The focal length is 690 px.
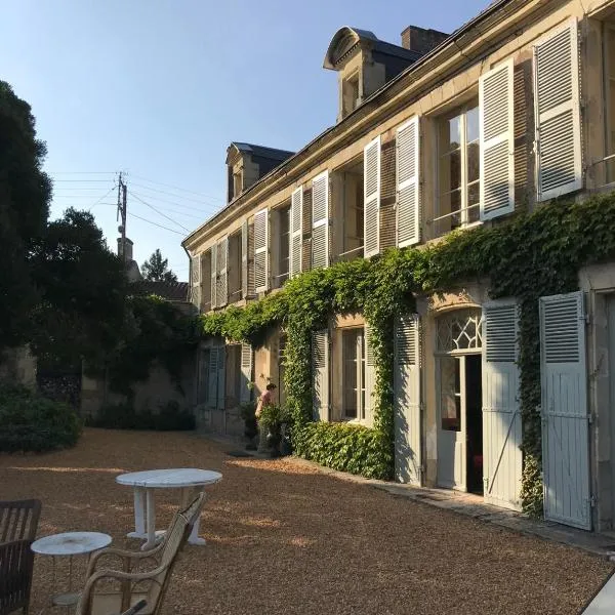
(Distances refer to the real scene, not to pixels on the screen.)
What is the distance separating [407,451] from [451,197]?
3472 millimetres

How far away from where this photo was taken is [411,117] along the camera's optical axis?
9703 mm

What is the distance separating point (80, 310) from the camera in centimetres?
1028

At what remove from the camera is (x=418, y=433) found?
912cm

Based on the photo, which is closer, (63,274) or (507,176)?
(507,176)

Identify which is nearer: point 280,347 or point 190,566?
point 190,566

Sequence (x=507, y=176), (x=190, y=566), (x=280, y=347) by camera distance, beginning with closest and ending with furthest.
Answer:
(x=190, y=566) < (x=507, y=176) < (x=280, y=347)

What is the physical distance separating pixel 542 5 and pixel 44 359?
965cm

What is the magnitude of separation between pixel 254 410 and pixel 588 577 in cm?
956

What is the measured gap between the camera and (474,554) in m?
5.80

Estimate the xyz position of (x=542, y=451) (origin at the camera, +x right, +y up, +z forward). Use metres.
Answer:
(2.39, -1.46, 7.06)

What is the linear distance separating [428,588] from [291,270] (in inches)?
349

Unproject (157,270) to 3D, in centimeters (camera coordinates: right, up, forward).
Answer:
(-1089, 271, 5034)

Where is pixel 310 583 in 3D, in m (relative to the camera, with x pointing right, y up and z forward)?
(0.02, -1.99, 5.00)

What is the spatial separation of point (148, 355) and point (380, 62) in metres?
11.1

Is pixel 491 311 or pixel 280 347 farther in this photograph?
pixel 280 347

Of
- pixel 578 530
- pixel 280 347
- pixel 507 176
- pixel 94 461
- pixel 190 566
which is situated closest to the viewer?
pixel 190 566

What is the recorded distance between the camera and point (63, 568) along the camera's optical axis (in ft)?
18.0

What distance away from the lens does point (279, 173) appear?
13.9m

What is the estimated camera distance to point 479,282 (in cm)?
811

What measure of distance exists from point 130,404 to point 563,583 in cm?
1596

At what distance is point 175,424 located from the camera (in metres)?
18.8

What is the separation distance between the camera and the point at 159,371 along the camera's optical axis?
19.8 metres
